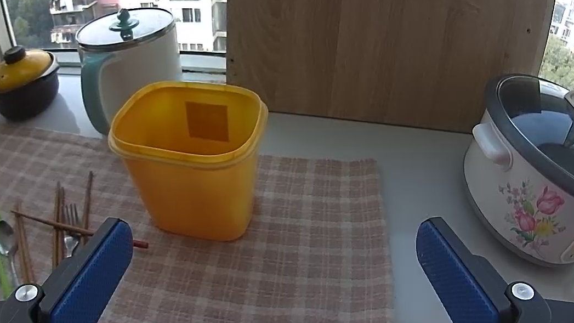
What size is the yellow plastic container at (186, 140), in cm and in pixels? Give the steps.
Physical size ≈ 16.9 cm
Edge pixels: (171, 232), (194, 82)
Size in pixels = √((194 - 171)² + (232 - 82)²) = 152 px
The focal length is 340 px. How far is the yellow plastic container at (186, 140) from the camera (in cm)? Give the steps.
Depth = focal length × physical size / size in pixels = 340 × 16.9 / 152 = 37.8 cm
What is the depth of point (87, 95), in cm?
41.9
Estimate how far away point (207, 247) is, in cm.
35.3
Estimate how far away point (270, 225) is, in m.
0.38
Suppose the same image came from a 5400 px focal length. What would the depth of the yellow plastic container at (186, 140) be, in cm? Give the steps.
Depth = focal length × physical size / size in pixels = 5400 × 16.9 / 152 = 600.4 cm
